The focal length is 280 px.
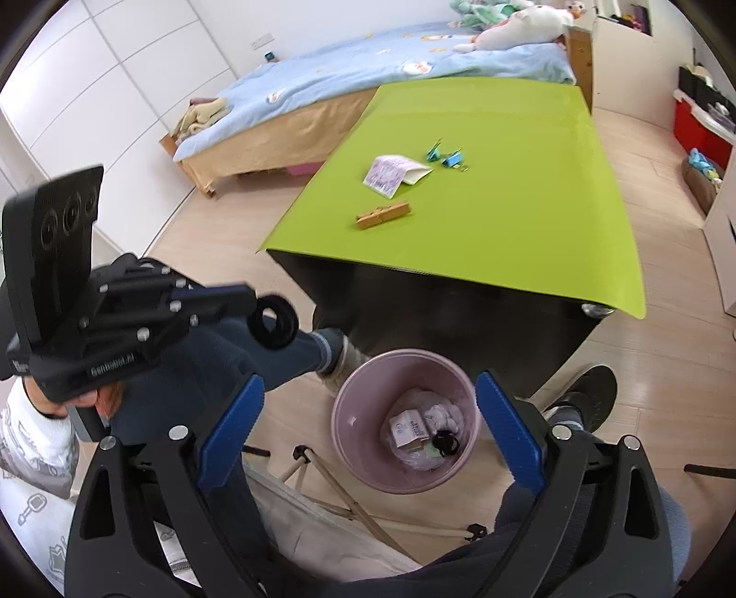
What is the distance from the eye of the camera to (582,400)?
37.5 centimetres

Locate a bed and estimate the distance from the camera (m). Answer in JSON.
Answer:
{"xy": [350, 88], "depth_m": 0.647}

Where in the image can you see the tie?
(275, 322)

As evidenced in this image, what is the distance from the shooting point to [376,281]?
1.008 feet

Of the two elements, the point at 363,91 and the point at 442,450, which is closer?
the point at 442,450

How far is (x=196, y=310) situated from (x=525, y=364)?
38.5 centimetres

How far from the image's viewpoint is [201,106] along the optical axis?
3.323 ft

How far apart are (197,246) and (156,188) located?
2.754 feet

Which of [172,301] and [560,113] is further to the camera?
[560,113]

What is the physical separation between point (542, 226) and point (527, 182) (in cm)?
7.3

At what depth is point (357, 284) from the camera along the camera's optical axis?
33.8cm

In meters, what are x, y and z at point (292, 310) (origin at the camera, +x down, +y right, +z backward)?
(0.008, -0.046, -0.169)

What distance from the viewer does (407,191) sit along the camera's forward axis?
321 mm

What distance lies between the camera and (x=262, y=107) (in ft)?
2.647

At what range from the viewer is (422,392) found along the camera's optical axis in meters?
0.526

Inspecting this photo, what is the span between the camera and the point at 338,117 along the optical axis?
756 mm

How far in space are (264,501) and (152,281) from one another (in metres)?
0.285

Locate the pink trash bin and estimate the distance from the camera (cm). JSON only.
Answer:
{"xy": [350, 405], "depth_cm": 42.2}

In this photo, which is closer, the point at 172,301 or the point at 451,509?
the point at 172,301

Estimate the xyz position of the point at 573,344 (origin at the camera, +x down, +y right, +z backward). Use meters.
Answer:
(0.049, 0.220, -0.242)
